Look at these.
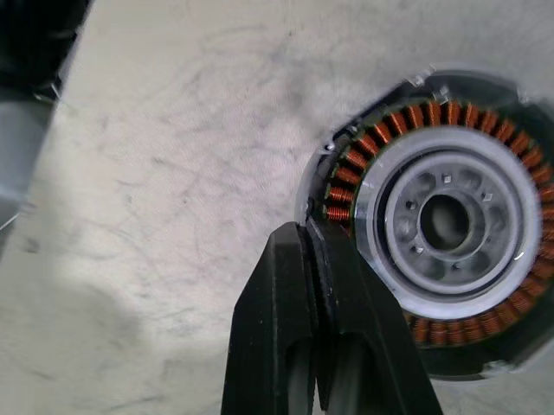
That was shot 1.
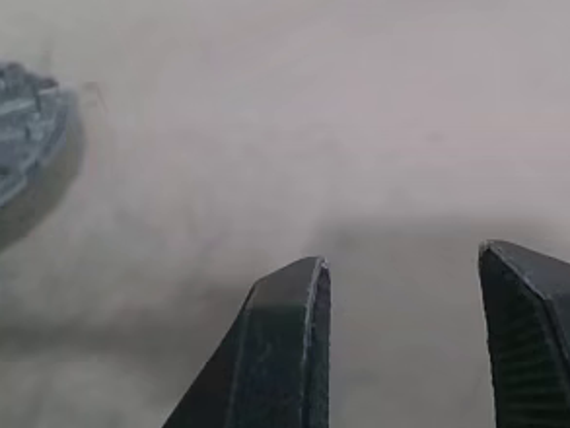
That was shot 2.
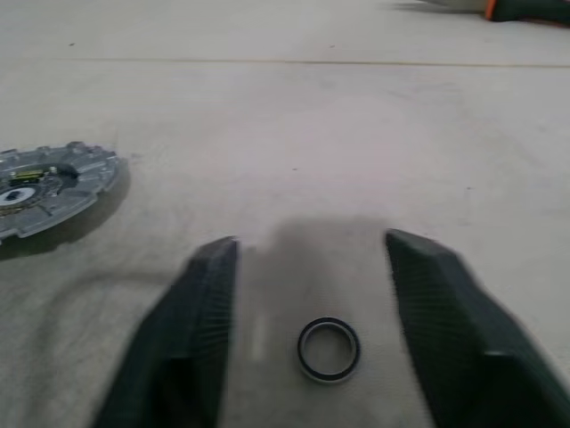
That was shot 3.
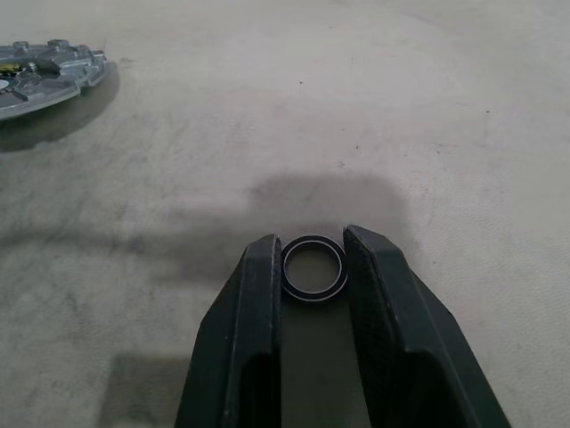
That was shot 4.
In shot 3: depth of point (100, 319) 12.0 centimetres
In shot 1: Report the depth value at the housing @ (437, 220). 11.3 centimetres
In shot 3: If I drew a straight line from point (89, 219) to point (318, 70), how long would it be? 15.2 centimetres
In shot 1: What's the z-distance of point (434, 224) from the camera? 11.3 centimetres
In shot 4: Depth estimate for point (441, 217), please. 10.7 centimetres
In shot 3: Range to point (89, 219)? 15.1 centimetres
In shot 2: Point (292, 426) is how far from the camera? 6.6 centimetres
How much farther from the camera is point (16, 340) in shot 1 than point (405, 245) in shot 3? 4.1 centimetres
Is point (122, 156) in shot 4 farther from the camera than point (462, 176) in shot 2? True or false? false
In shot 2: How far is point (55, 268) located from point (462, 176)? 8.2 centimetres
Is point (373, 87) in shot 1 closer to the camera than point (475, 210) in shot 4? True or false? false
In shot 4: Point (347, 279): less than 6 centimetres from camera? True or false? false
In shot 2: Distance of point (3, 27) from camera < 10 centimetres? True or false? false
